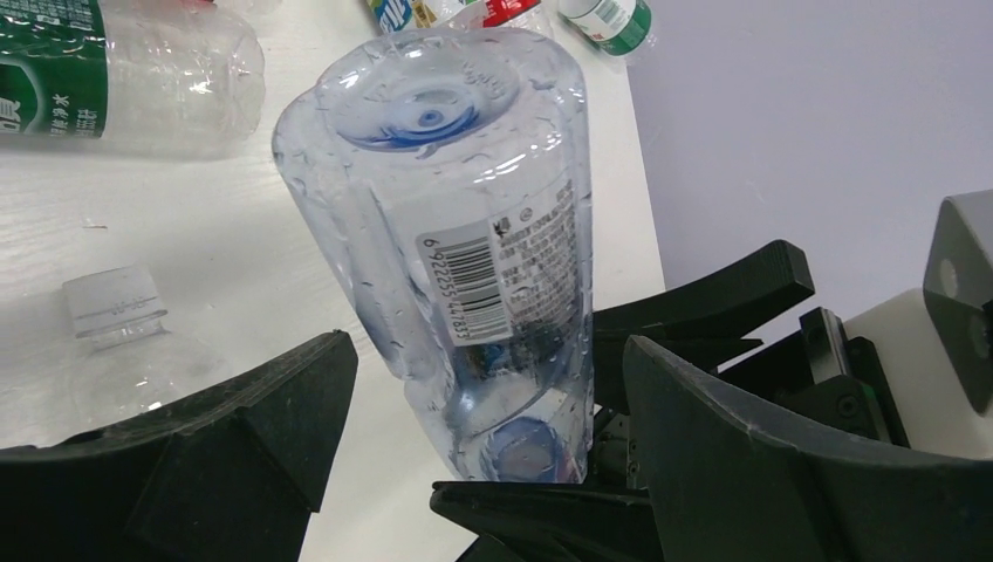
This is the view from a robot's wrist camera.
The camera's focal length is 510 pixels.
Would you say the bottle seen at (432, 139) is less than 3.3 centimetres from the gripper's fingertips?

No

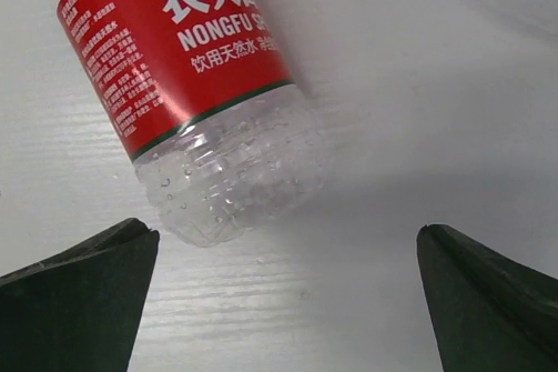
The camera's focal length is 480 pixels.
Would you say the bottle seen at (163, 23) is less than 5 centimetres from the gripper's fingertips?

No

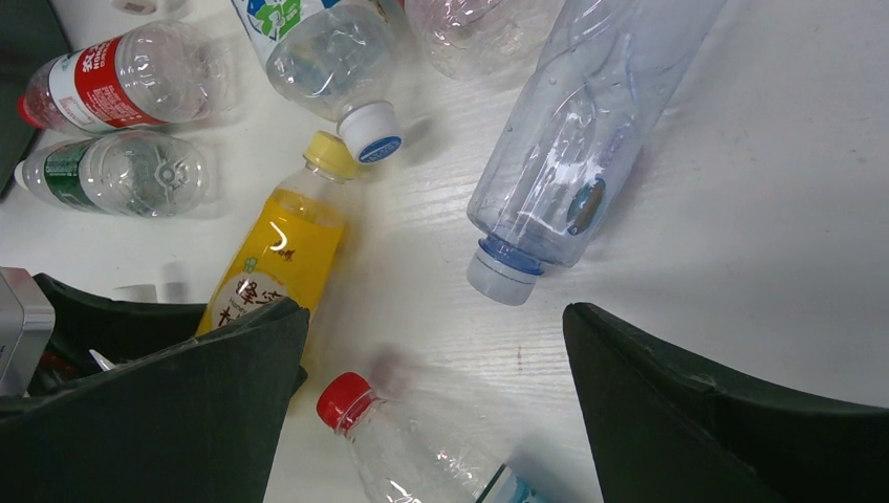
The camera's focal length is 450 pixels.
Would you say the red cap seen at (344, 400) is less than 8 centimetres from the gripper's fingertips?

No

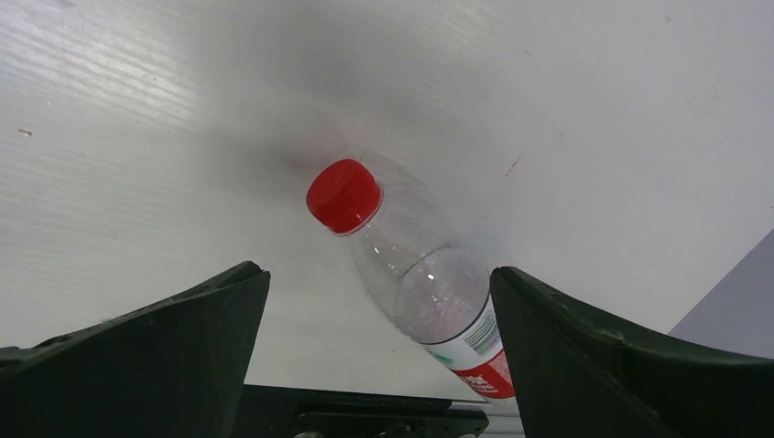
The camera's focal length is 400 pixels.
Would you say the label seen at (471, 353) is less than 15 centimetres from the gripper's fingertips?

Yes

